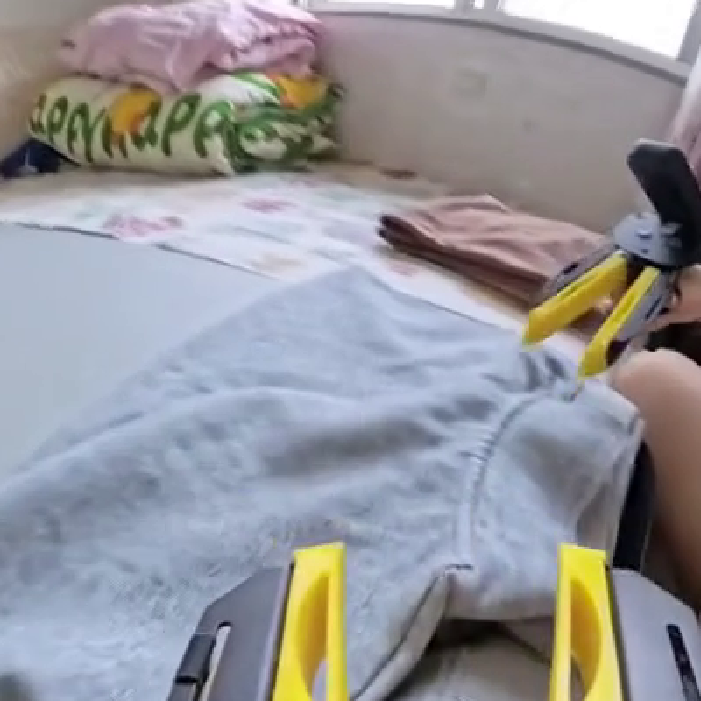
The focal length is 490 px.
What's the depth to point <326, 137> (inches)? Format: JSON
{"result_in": 74.0}
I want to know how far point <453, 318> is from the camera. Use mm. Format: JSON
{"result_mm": 606}
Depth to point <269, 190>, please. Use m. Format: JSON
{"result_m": 1.354}
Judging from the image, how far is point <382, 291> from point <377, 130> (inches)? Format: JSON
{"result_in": 54.9}
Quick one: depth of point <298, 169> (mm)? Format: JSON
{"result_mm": 1738}
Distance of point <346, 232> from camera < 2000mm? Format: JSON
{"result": true}
